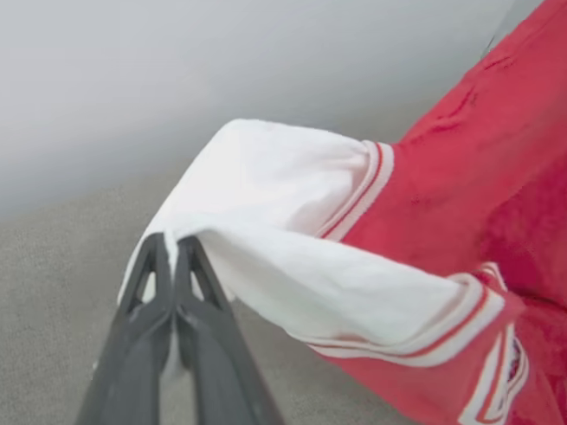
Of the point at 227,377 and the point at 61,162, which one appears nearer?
the point at 227,377

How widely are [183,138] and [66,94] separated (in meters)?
0.17

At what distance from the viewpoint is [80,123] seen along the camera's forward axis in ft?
1.57

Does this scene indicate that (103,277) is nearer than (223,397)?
No

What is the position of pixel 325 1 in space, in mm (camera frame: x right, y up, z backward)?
(49, 251, -511)

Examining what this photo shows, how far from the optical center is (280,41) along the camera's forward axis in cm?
52.7

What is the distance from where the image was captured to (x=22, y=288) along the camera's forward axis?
0.35 meters

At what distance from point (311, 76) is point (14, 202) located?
17.49 inches

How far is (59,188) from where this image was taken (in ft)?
1.76

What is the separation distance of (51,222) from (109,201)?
0.06 meters

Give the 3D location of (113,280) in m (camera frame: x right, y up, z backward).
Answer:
(-0.148, -0.062, -0.362)

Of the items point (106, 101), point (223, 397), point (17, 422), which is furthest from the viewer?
point (106, 101)

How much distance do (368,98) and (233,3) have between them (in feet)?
0.95

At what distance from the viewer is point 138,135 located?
1.753 feet

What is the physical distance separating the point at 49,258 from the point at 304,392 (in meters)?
0.25

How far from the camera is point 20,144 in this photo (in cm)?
46.1

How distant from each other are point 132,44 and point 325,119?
0.33 meters

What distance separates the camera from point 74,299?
0.35 m

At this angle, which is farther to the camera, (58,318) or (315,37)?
(315,37)

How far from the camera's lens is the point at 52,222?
15.51 inches

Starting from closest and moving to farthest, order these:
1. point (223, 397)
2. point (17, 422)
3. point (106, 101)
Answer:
point (223, 397), point (17, 422), point (106, 101)

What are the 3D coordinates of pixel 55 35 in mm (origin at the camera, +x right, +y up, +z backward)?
(-229, 183, -385)

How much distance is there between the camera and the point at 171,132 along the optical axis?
555 millimetres
